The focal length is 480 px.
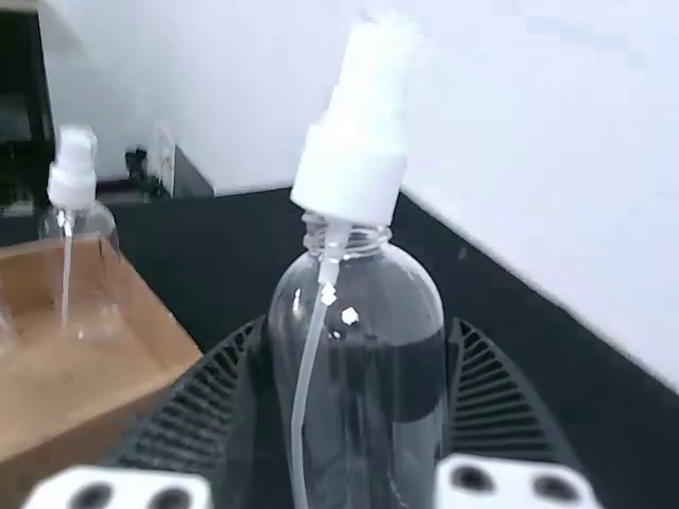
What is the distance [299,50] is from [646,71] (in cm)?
44.2

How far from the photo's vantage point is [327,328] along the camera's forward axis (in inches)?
4.29

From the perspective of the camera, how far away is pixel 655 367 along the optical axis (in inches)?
15.27

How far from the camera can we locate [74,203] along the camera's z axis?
0.274 m

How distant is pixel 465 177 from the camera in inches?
19.93

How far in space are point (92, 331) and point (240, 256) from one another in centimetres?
12.7

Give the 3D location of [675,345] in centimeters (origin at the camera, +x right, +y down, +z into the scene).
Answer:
(26.8, 7.6, 37.7)

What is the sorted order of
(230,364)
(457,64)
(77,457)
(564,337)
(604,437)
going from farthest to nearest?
(457,64), (564,337), (604,437), (77,457), (230,364)

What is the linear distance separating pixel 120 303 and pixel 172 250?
7.7cm

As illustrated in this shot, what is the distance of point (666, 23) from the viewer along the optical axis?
1.091ft

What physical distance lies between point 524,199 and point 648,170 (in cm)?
10.9

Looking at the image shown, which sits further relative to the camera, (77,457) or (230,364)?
(77,457)

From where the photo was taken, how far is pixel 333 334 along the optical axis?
0.109m

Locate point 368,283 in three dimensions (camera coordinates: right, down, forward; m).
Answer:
(0.008, 0.008, 0.109)

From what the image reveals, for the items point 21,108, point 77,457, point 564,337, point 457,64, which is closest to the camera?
point 77,457

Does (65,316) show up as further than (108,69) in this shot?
No

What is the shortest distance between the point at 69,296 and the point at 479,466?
0.313m

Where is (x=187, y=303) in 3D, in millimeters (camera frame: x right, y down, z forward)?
(-105, 40, 348)

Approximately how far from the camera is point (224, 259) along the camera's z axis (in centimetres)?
39.3

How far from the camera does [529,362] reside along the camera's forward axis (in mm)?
355

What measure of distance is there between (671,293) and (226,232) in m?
0.362

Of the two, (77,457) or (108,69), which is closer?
(77,457)

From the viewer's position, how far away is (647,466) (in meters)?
0.300
